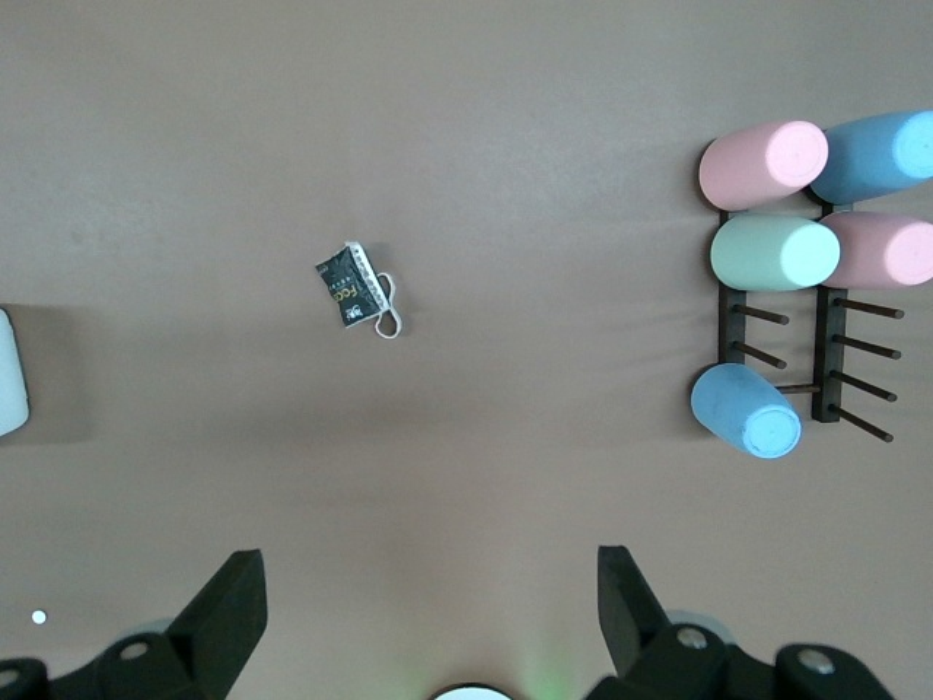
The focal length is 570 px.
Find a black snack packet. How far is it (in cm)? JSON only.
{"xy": [352, 280], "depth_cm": 57.1}
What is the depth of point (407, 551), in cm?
67.5
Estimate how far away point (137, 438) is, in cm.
64.9
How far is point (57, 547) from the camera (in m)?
0.680
